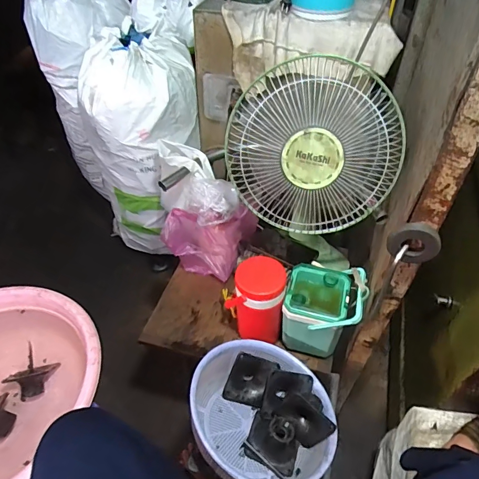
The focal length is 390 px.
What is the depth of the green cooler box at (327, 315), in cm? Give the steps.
Edge pixels: (321, 266), (321, 358)
Real size: about 19.3 cm
Size in the image = 358 - 266 = 92 px
Depth = focal length * real size / size in the image = 390 * 19.3 / 92 = 81.8 cm
